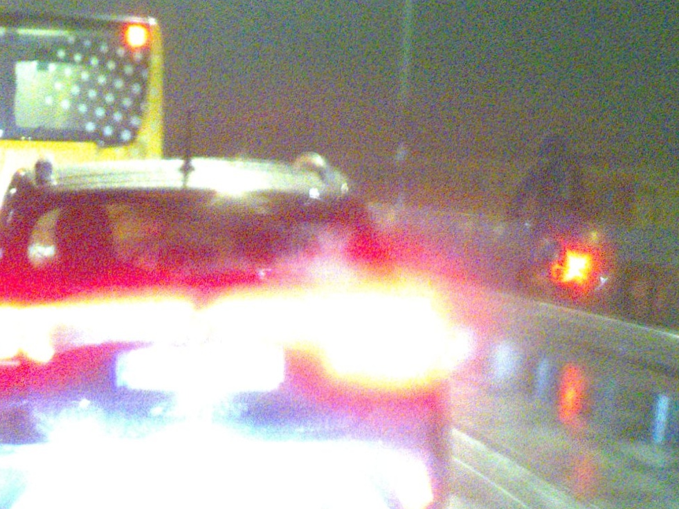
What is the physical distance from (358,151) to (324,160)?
0.36 ft

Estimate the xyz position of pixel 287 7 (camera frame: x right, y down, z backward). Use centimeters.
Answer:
(-15, -73, -704)

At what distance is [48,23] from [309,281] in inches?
635

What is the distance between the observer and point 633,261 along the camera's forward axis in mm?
20677

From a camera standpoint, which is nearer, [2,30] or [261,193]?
[261,193]

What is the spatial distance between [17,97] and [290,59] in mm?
15998

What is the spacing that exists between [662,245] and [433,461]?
15.3 metres

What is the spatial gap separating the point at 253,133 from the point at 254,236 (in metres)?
0.31

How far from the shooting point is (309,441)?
23.2 ft

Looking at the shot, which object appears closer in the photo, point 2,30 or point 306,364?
point 306,364

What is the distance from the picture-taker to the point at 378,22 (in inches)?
275

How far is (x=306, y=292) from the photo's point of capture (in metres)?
7.07

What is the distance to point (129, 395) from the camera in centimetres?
700

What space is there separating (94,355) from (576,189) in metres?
14.2

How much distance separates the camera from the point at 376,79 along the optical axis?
7096mm

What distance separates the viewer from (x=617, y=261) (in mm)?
20690

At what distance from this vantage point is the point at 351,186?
738cm

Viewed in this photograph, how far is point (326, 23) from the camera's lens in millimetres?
7036

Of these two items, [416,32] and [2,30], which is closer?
[416,32]

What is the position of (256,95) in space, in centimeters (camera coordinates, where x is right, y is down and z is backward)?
(-25, -48, -714)

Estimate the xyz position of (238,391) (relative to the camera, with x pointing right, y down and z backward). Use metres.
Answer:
(-0.30, 0.40, -7.03)
